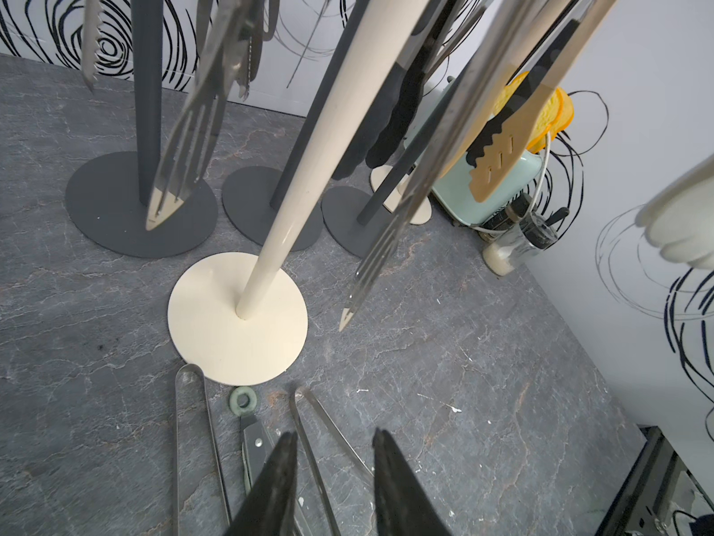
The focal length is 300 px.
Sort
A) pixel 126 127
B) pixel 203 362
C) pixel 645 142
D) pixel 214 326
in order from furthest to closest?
1. pixel 645 142
2. pixel 126 127
3. pixel 214 326
4. pixel 203 362

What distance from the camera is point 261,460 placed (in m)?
0.23

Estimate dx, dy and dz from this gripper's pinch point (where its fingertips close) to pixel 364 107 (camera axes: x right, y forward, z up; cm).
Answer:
(1.1, 5.2, 12.4)

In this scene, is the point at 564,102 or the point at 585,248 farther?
the point at 585,248

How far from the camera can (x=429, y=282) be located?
0.49m

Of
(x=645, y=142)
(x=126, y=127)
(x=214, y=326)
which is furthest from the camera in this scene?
(x=645, y=142)

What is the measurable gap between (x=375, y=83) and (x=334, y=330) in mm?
262

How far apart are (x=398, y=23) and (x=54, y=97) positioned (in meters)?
0.42

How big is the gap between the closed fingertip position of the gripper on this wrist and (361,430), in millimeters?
236

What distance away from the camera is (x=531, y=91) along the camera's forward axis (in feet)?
0.93

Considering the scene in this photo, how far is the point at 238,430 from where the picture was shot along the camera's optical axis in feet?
0.82

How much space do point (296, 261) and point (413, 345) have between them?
185 mm

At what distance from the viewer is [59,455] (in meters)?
0.19

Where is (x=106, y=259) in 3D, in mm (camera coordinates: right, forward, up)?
(-235, 261, 8)

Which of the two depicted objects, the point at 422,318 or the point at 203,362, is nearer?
the point at 203,362

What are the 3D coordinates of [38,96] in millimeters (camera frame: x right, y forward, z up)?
(-356, 307, 179)

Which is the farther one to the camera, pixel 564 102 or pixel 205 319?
pixel 564 102

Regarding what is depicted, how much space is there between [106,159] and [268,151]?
0.689 ft

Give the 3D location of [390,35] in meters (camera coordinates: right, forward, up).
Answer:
(0.013, 0.123, 0.088)

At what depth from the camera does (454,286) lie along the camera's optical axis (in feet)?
1.71

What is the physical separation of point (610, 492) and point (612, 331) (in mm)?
303

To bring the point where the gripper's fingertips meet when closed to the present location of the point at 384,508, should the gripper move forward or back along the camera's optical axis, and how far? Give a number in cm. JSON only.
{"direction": "back", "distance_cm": 2.0}

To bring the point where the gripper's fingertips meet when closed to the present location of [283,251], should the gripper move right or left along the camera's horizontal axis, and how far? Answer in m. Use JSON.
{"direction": "left", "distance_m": 0.048}

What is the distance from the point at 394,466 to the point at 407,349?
32.8cm

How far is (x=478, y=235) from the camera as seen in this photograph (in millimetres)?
663

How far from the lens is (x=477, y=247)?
2.073 ft

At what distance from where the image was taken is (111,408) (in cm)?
21.2
